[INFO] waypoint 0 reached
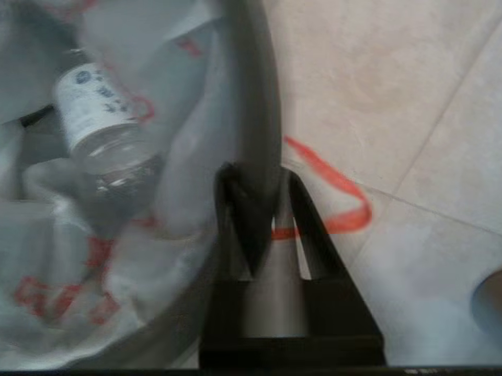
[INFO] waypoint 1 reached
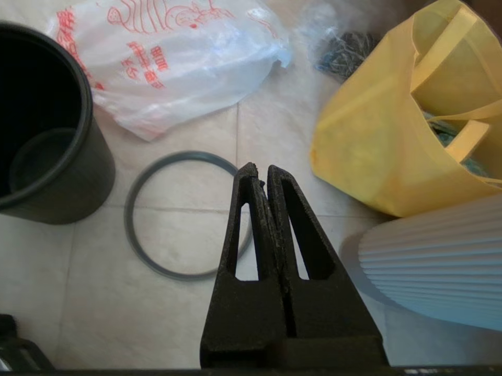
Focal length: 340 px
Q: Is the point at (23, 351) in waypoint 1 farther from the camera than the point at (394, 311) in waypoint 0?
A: No.
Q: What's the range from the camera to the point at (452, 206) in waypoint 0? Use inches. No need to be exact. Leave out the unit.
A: 18
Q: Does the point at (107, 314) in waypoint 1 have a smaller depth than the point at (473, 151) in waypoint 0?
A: No.
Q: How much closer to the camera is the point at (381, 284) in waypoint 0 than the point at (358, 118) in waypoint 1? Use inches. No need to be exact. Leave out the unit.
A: 3
